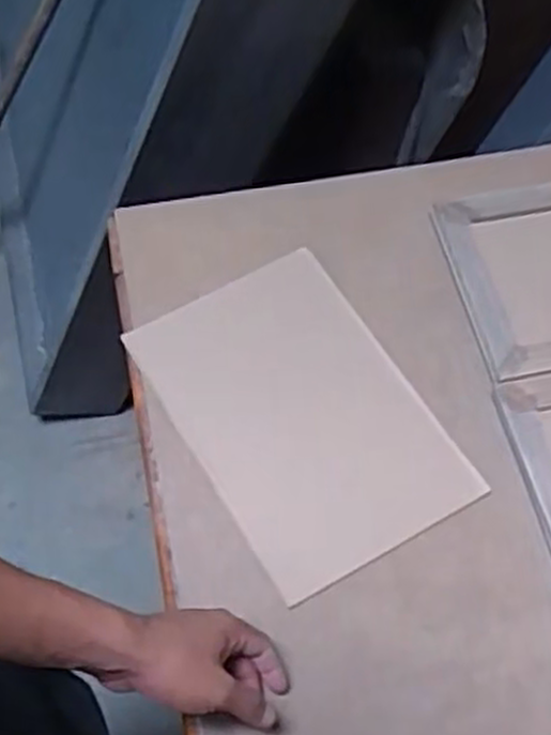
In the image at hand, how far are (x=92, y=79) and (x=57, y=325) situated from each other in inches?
16.93

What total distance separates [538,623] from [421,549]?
10.8cm

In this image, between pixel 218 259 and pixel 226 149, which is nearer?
pixel 218 259

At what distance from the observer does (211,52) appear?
103.6 cm

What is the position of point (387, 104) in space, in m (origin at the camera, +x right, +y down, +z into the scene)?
(0.145, -0.345, 1.189)

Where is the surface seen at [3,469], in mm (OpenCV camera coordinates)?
(-508, 191, 1533)

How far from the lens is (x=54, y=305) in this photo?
153.3 cm

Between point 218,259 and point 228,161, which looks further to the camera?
point 228,161

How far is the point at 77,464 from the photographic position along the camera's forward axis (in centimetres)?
153.6

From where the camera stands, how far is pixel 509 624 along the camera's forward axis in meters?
0.70

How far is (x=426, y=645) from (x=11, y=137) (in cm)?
128.0

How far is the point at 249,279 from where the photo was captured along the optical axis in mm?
835

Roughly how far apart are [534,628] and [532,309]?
11.73 inches

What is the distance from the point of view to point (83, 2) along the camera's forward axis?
124.7 centimetres

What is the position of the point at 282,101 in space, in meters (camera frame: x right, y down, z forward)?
(0.005, -0.323, 1.083)

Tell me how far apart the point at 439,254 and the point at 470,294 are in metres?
0.05

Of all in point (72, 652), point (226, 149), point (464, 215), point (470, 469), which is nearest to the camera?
point (72, 652)

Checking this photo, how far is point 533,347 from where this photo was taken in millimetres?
809

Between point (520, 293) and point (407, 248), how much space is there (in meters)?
0.11

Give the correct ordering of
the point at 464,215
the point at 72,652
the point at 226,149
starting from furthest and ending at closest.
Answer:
the point at 226,149
the point at 464,215
the point at 72,652

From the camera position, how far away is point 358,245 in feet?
2.76

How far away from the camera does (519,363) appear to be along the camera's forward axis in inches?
31.45
